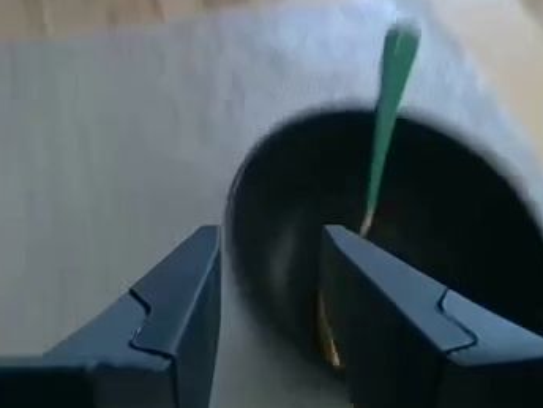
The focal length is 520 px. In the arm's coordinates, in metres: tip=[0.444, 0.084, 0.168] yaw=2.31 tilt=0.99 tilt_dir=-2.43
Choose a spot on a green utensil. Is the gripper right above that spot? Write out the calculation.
Green utensil: at (400, 51)
Spot straight below the gripper: (236, 405)
Gap right in the image ≈ 0.072 m
Gap up in the image ≈ 0.136 m
Image right, in the arm's axes = (cos(yaw), sin(yaw)) = (cos(2.31), sin(2.31)) = (-0.674, 0.739)
Image up, in the arm's axes = (-sin(yaw), cos(yaw)) = (-0.739, -0.674)
Move = gap right × image right + gap up × image up = 0.072 × (-0.674, 0.739) + 0.136 × (-0.739, -0.674) = (-0.149, -0.038) m
Goal = tip + move = (0.444, 0.084) + (-0.149, -0.038) = (0.295, 0.046) m
Length of the move = √((-0.149)² + (-0.038)²) = 0.154 m
Lined up (within 0.02 m)? 0.154 ≥ 0.02, so no
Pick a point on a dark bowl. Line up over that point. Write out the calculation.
Dark bowl: at (456, 225)
Spot straight below the gripper: (236, 405)
Gap right in the image ≈ 0.112 m
Gap up in the image ≈ 0.080 m
Image right, in the arm's axes = (cos(yaw), sin(yaw)) = (cos(2.31), sin(2.31)) = (-0.674, 0.739)
Image up, in the arm's axes = (-sin(yaw), cos(yaw)) = (-0.739, -0.674)
Move = gap right × image right + gap up × image up = 0.112 × (-0.674, 0.739) + 0.080 × (-0.739, -0.674) = (-0.135, 0.029) m
Goal = tip + move = (0.444, 0.084) + (-0.135, 0.029) = (0.309, 0.113) m
Length of the move = √((-0.135)² + 0.029²) = 0.138 m
Lined up before the move (within 0.02 m)? 0.138 ≥ 0.02, so no
